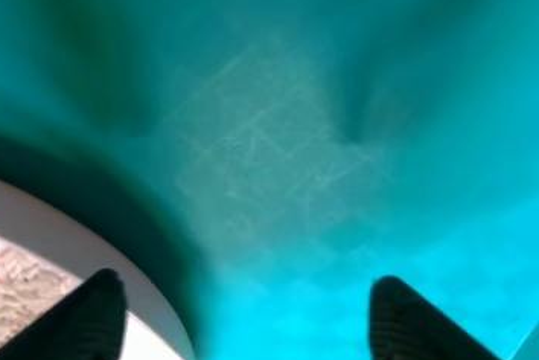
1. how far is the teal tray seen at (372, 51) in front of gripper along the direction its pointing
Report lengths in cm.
2.3cm
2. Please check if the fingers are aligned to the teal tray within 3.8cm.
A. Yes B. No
B.
